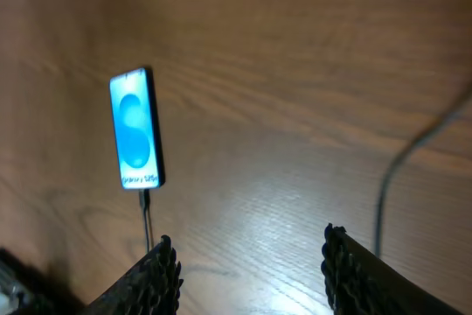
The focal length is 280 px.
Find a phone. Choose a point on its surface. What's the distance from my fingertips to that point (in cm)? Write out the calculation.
Where the fingertips would meet: pixel (239, 260), depth ≈ 9.5 cm
Phone: pixel (131, 86), depth ≈ 37.8 cm
Ahead = object depth - fingertip depth = 37.8 - 9.5 = 28.3 cm
Right of the fingertips ≈ -14.5 cm
Down from the fingertips ≈ -12.8 cm
Straight-line distance = √(ahead² + right² + down²) = √(28.3² + (-14.5)² + (-12.8)²) = 34.3 cm
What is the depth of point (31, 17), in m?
0.48
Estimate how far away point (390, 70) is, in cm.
25.4
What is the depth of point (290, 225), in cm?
30.6
